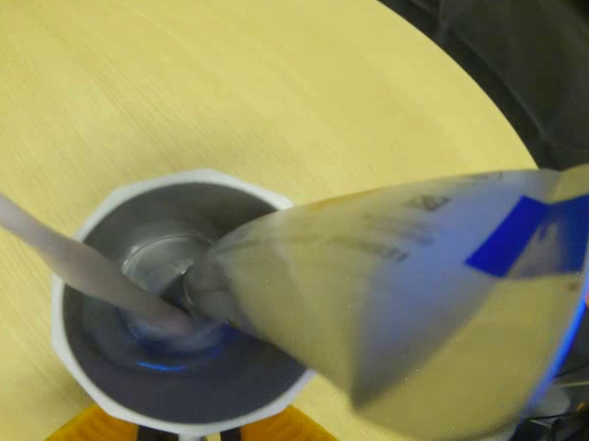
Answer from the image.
The yellow wooden desktop at [140, 77] — depth? [m] Reply in plain English.
The camera depth at the yellow wooden desktop at [140, 77] is 0.193m.
Is the point at [19, 116] nearer the camera than the point at [149, 72], or is it the reverse? Reply in plain English.
Weighing the point at [19, 116] against the point at [149, 72] for camera distance, the nearer is the point at [19, 116].
Judging from the image, how far is the point at [244, 251] from the yellow wooden desktop at [140, 77]? [m] Reply in plain English.
A string stretched from the point at [244, 251] to the yellow wooden desktop at [140, 77] would measure 0.194m.
Is the point at [244, 251] farther from the camera than the point at [249, 163]?
nope
